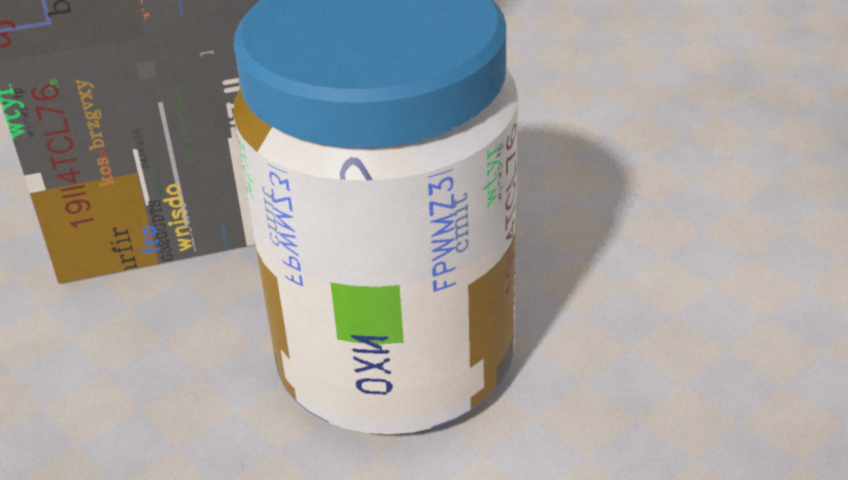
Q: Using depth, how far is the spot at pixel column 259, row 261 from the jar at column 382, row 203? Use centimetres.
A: 5.2 centimeters
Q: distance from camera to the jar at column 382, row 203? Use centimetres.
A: 25.3 centimeters
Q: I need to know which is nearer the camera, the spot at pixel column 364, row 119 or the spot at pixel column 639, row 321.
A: the spot at pixel column 364, row 119
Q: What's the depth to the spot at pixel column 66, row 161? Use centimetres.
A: 33.5 centimeters
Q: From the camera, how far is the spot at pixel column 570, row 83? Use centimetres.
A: 44.1 centimeters
